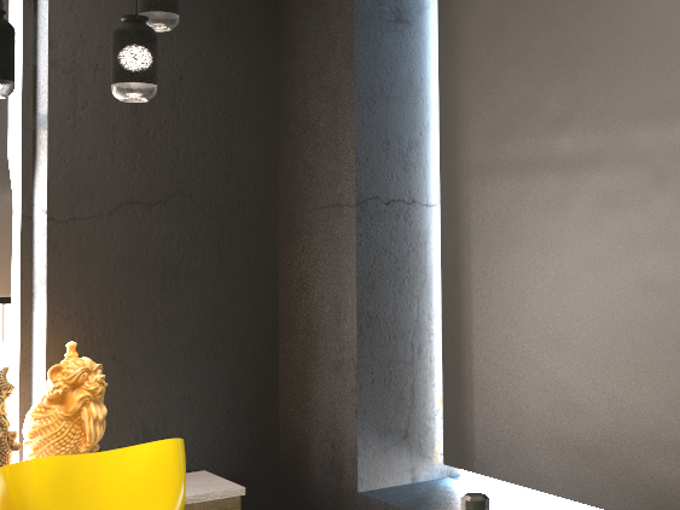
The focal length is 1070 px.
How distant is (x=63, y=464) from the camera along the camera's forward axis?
3523 mm

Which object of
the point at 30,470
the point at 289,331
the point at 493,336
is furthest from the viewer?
the point at 289,331

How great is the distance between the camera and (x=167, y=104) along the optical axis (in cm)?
483

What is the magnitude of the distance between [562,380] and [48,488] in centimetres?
191

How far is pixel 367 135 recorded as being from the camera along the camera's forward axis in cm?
459

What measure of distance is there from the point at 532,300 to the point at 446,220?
0.64m

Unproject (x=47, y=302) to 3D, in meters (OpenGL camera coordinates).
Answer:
(-1.23, -0.20, -4.56)

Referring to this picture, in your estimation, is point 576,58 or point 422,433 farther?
point 422,433

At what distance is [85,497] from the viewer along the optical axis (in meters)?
3.57

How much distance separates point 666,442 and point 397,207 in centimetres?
156

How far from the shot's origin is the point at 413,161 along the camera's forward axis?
4720 millimetres

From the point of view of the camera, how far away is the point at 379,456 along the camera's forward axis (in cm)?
464

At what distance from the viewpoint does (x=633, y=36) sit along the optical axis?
12.4 ft

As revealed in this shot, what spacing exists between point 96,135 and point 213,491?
1.59m

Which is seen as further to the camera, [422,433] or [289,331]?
[289,331]

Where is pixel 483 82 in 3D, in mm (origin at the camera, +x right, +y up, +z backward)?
(611, 731, -4482)

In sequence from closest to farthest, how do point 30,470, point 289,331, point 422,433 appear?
1. point 30,470
2. point 422,433
3. point 289,331

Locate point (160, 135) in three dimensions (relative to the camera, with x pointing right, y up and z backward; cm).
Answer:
(-81, 54, -481)

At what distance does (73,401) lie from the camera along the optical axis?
163 inches

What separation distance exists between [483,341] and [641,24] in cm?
150

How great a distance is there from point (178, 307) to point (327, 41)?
1.37 meters

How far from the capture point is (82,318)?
183 inches

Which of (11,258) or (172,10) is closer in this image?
(172,10)
